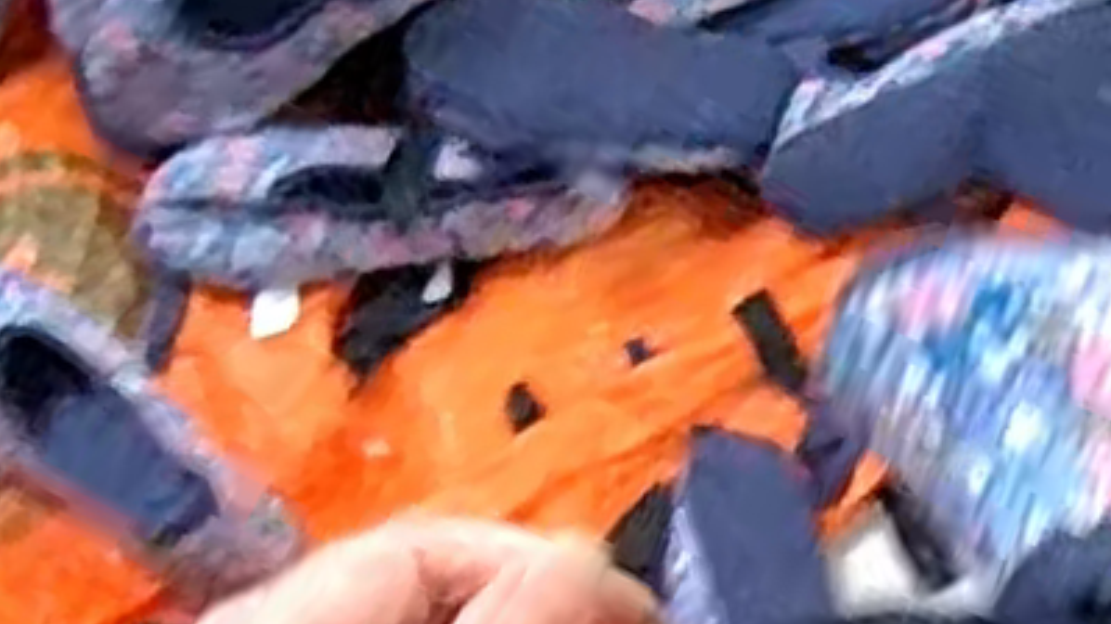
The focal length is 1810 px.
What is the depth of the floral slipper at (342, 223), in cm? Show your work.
Edges: (147, 254), (628, 183)
Physical size parallel to the image plane ≈ 26.6 cm
Size in the image = √((628 - 147)² + (254 - 183)²) = 486 px
Distance = focal length · physical size / size in the image = 1810 · 26.6 / 486 = 99.1 cm
